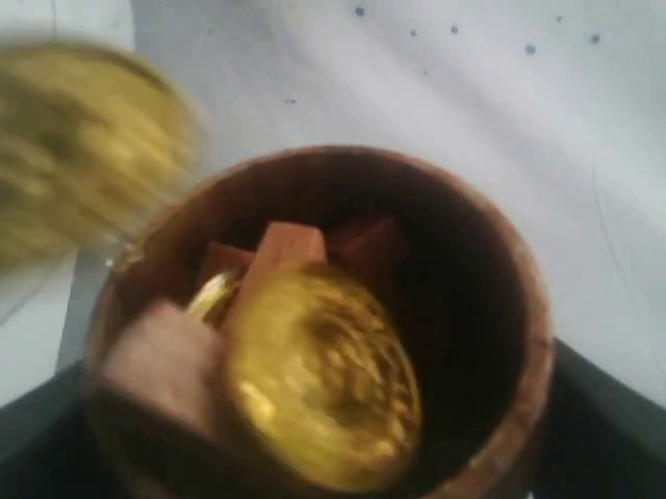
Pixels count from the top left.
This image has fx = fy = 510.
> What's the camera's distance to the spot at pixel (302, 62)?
50.2 cm
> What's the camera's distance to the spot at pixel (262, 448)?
6.6 cm
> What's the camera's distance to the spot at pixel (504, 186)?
50.1 cm
